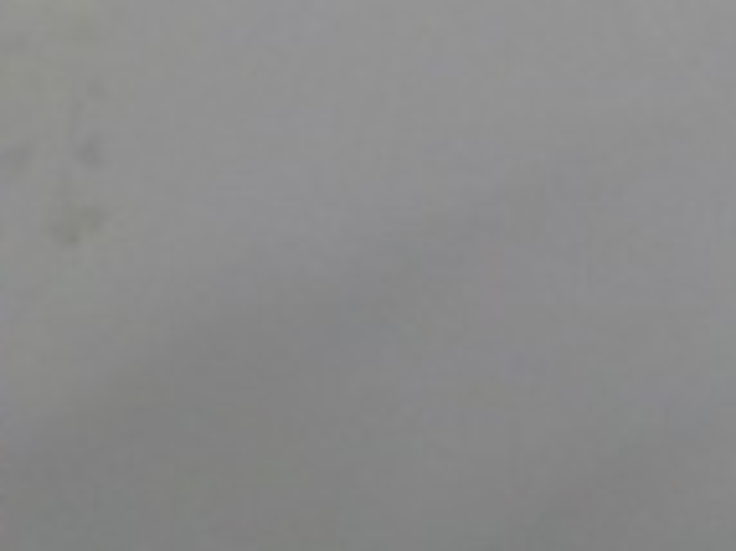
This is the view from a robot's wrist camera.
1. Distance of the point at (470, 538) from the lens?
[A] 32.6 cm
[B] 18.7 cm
B
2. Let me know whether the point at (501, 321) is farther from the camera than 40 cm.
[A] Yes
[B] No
B
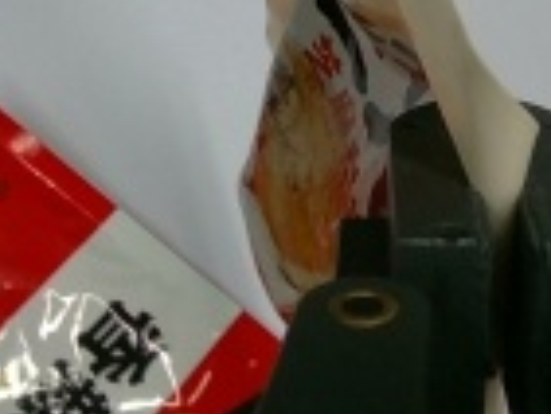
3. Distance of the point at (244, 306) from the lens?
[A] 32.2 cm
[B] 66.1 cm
A
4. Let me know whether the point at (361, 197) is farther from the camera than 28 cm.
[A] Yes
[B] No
B
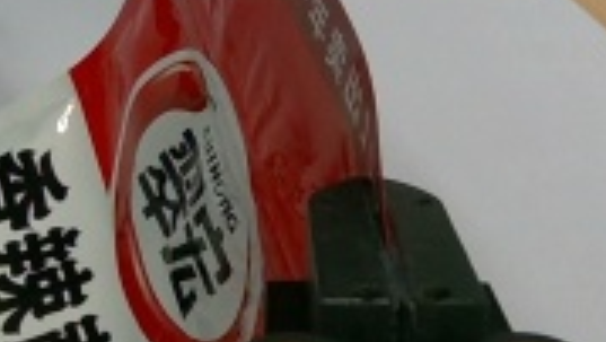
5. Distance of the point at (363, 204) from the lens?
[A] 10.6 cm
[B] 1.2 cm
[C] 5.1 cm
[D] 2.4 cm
A
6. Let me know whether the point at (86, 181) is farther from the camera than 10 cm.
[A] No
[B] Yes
B
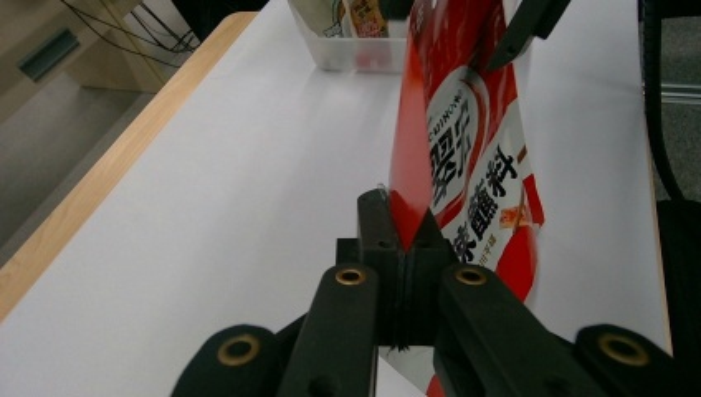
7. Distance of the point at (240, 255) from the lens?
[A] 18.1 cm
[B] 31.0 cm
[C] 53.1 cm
B
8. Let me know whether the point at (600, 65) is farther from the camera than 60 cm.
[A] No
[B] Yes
A
